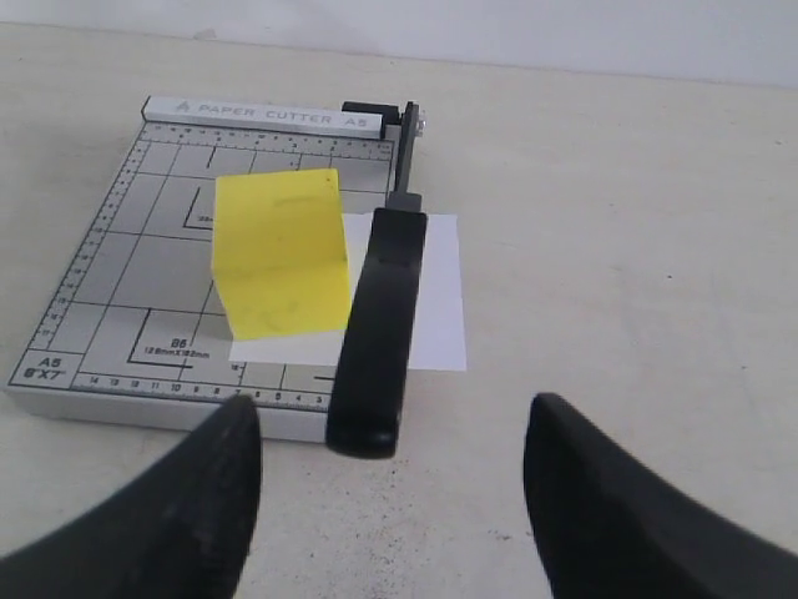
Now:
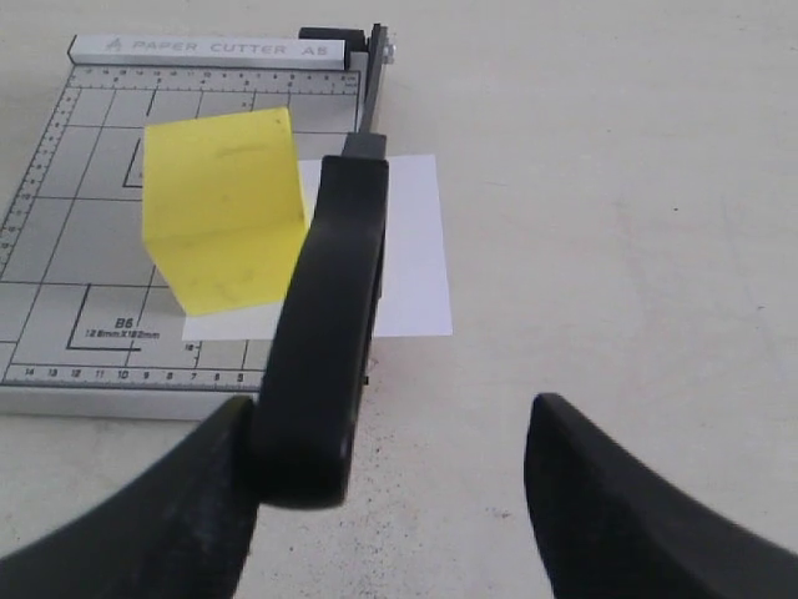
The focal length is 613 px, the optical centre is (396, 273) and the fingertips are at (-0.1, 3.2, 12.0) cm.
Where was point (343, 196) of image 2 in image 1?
[391, 239]
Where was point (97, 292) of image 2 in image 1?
[157, 315]
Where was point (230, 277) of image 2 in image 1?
[276, 307]
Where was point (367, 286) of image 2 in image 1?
[411, 308]
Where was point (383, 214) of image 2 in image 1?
[421, 255]
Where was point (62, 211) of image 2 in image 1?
[130, 245]
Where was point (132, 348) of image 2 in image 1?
[185, 365]
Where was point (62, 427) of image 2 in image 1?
[113, 434]
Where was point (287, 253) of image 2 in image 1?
[328, 290]
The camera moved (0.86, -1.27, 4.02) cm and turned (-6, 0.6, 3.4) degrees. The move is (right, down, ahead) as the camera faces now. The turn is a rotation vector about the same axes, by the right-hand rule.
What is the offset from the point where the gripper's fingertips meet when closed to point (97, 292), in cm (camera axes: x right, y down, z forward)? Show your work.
In image 1: (157, 315)
Lens distortion: small
Without the rotation = (157, 315) rotated by (6, -0.6, -3.4) degrees = (151, 265)
Disparity in x = 151 − 97 = 54 px
Pixels from centre = 151 − 396 = -245 px
Depth = (focal length × move right − pixels from centre × move ahead) / disparity = (613 × 0.86 − (-245) × 4.02) / 54 = (527.18 − (-984.9)) / 54 = 1512.08 / 54 = 28.0 cm
Right of the camera ≈ -13.5 cm
Down from the camera ≈ 0.9 cm
Offset = (right, down, depth) − fingertips = (-13.5, 0.9, 28.0) − (-0.1, 3.2, 12.0) = (-13.4, -2.3, 16.0) cm
Between the fingers? no
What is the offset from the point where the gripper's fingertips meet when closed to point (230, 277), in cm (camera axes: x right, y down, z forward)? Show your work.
In image 1: (276, 307)
Lens distortion: small
Without the rotation = (276, 307) rotated by (6, -0.6, -3.4) degrees = (270, 250)
Disparity in x = 270 − 230 = 40 px
Pixels from centre = 270 − 396 = -126 px
Depth = (focal length × move right − pixels from centre × move ahead) / disparity = (613 × 0.86 − (-126) × 4.02) / 40 = (527.18 − (-506.52)) / 40 = 1033.7 / 40 = 25.8 cm
Right of the camera = (x − centre x) × depth / focal length = (230 − 396) × 25.8 / 613 = -7.0 cm
Down from the camera = (y − centre y) × depth / focal length = (277 − 273) × 25.8 / 613 = 0.2 cm
Offset = (right, down, depth) − fingertips = (-7.0, 0.2, 25.8) − (-0.1, 3.2, 12.0) = (-6.9, -3.0, 13.8) cm
Between the fingers? no
